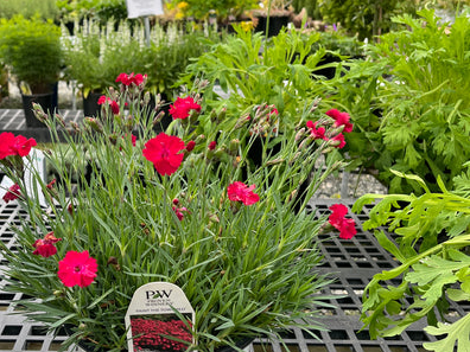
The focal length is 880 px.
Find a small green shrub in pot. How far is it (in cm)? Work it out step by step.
Pixel: (30, 51)
Endpoints: (11, 18), (51, 89)
Span in the image = sqrt((51 - 11)**2 + (89 - 18)**2) = 81 px
True span ~ 30.4 cm
Distance = focal length * true span / span in the image = 880 * 30.4 / 81 = 330.3 cm
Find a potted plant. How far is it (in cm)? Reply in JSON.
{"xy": [166, 276], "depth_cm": 85.2}
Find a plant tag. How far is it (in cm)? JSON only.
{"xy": [159, 320], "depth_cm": 84.3}
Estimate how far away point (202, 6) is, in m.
4.16
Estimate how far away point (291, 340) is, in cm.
117.5
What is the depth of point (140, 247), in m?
0.89
